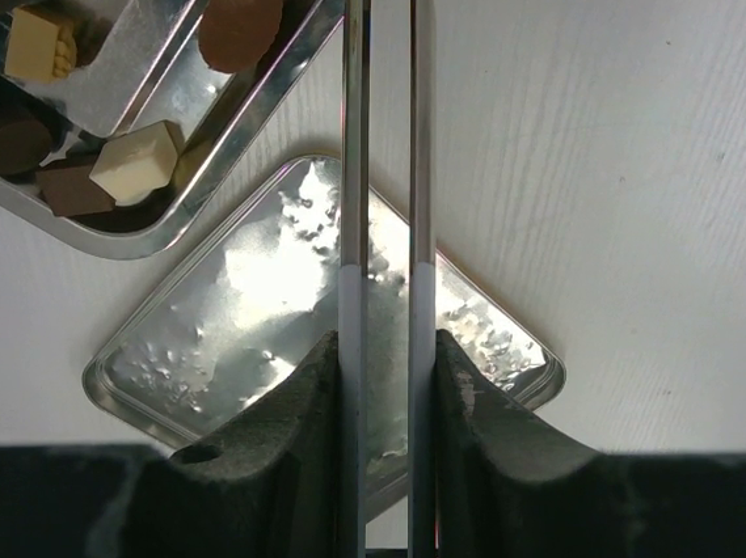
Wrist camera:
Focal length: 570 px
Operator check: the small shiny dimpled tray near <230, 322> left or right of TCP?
left
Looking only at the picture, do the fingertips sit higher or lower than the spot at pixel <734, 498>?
higher
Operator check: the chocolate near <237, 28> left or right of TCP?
left
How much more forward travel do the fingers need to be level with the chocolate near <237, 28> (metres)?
0.106 metres
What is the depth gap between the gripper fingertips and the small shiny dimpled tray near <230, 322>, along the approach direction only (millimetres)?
74 millimetres
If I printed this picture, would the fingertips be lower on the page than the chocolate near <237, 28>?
yes
